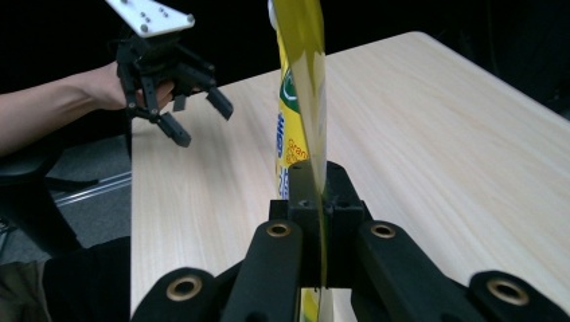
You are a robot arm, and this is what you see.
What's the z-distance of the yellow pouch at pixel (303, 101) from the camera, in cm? Close to 6.3 centimeters.
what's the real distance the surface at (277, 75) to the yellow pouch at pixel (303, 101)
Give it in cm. My estimate is 51.2 centimeters.
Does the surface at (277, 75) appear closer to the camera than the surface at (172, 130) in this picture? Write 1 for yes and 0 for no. 0
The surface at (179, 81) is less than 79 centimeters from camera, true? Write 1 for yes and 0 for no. 1
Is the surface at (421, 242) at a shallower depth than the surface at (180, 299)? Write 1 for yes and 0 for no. 0
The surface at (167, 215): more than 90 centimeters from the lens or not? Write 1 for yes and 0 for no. 0
